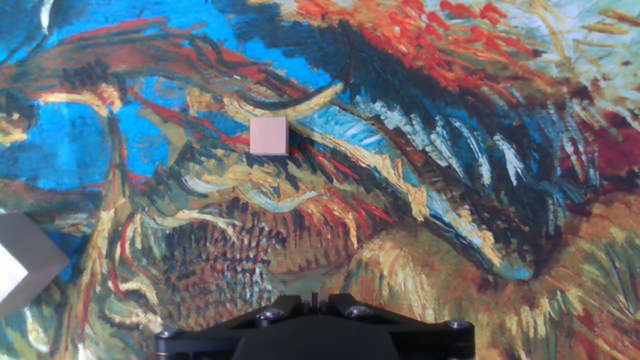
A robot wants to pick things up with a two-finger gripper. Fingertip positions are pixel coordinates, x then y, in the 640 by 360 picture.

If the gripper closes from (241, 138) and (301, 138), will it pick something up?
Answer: Yes

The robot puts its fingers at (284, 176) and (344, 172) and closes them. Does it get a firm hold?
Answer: No

